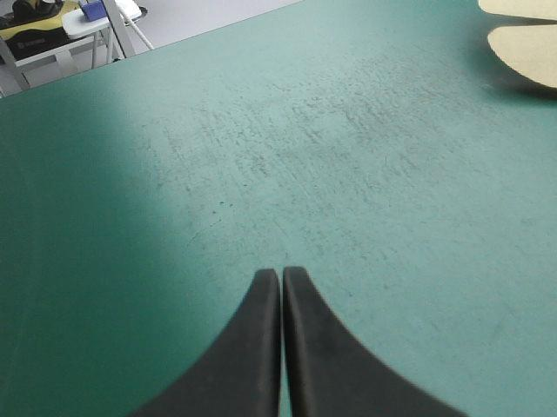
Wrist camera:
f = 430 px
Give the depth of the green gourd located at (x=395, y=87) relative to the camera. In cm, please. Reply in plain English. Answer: There isn't a green gourd in this view.
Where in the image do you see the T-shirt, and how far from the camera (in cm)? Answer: I don't see any T-shirt in this image.
